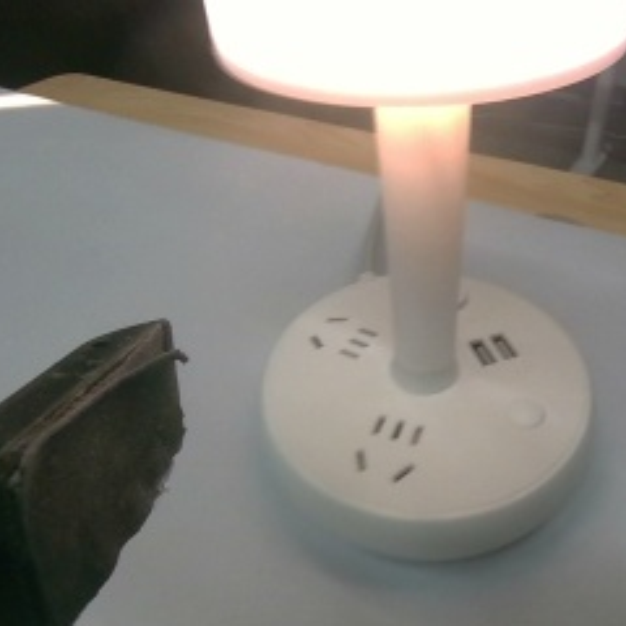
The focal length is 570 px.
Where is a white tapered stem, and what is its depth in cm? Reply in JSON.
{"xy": [421, 131], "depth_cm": 13.1}
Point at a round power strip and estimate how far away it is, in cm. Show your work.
Pixel: (436, 473)
Opposite edges: (264, 419), (588, 419)
Span in the image = 588 - 264 = 324 px
Real span ≈ 10.5 cm
Distance = focal length × real span / span in the image = 570 × 10.5 / 324 = 18.5 cm
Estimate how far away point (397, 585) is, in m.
0.173
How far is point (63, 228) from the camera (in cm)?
32.9
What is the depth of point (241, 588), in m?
0.174
